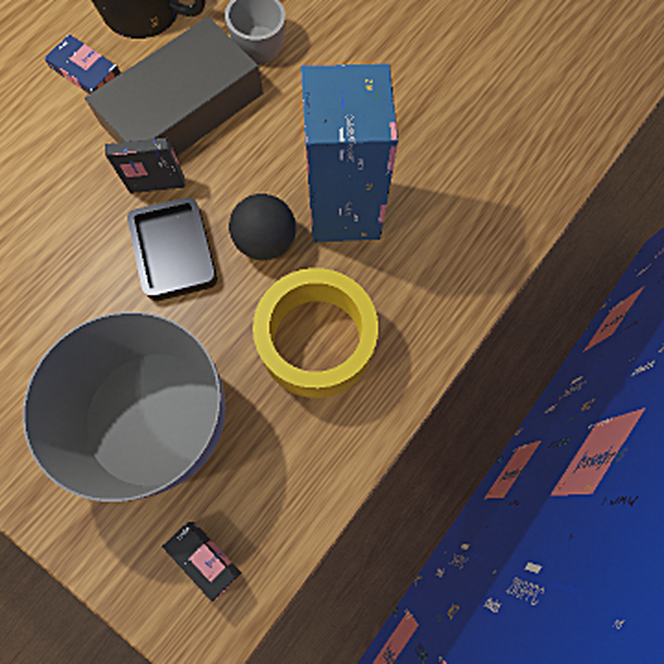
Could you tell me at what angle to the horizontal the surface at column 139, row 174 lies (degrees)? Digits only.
90
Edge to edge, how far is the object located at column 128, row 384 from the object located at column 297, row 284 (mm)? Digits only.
35
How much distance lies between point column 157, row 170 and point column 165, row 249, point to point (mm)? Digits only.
70
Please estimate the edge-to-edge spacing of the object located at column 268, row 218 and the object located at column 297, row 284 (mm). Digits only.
28
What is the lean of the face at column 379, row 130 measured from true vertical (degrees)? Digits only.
89
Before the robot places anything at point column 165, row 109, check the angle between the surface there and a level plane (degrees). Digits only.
0
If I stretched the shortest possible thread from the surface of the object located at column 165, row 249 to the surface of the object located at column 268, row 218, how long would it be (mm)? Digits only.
24
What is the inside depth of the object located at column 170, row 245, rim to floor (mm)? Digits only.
11
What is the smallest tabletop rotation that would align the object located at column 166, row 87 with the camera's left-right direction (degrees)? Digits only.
42
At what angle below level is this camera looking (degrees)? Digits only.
74
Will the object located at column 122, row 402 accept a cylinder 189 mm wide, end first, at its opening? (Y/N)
N
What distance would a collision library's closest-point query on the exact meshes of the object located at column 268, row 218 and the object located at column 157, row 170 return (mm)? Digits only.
65
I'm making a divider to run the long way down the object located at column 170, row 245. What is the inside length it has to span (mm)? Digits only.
74
